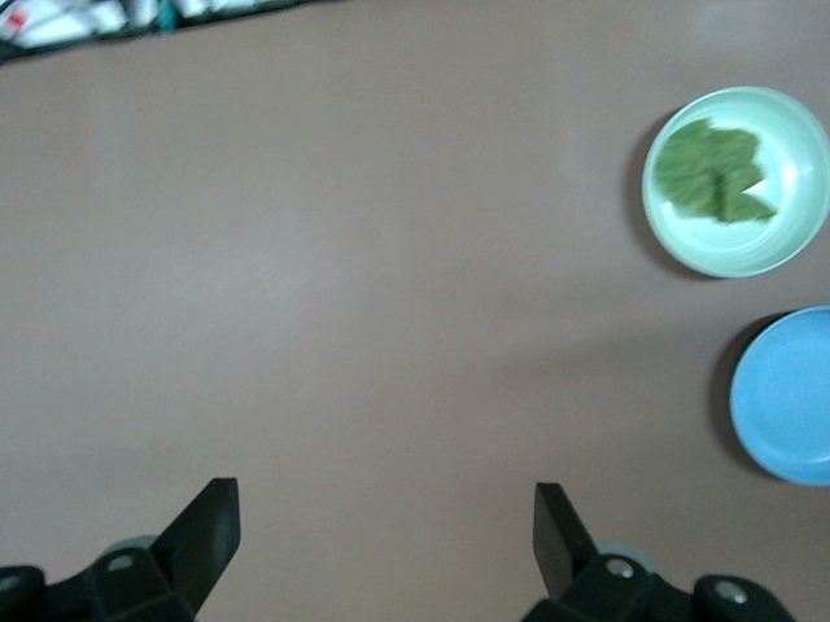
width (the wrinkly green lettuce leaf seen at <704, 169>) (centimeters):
11
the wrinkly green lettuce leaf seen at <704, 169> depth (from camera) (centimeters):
54
